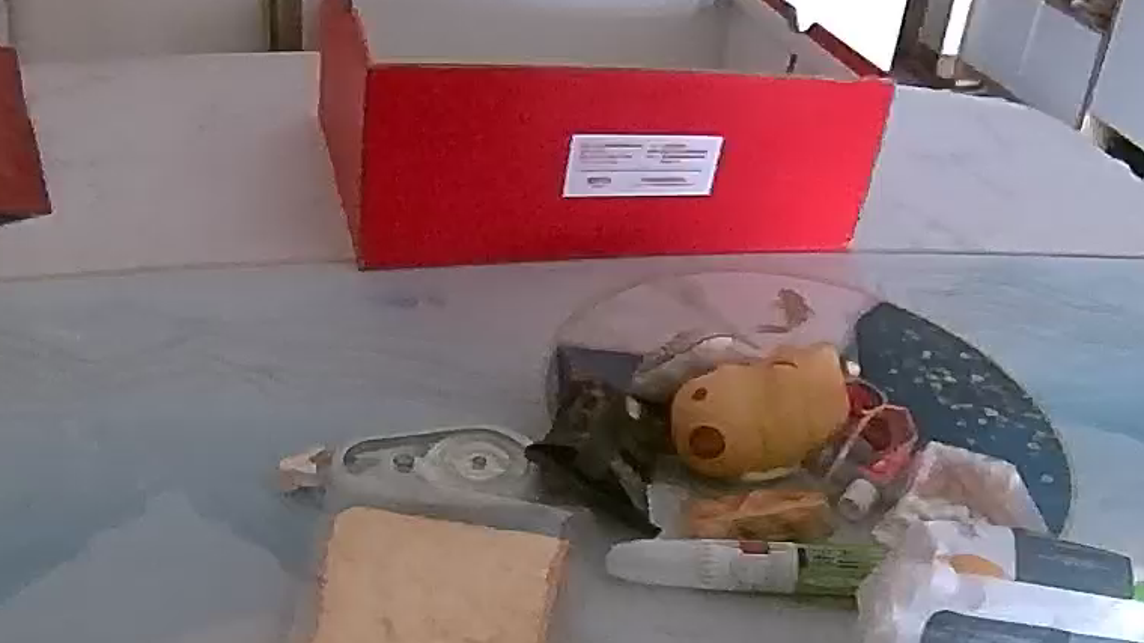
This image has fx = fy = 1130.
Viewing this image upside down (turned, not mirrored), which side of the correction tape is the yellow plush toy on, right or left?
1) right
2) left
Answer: 2
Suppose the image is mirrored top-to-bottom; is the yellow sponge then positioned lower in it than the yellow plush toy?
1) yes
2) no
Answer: 2
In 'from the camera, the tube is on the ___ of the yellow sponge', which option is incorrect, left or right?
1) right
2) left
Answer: 2
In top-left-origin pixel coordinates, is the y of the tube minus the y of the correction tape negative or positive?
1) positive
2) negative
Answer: 1
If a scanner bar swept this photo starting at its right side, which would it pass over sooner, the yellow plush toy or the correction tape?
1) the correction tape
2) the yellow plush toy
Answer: 2
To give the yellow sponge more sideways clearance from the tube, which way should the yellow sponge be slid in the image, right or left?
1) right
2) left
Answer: 2
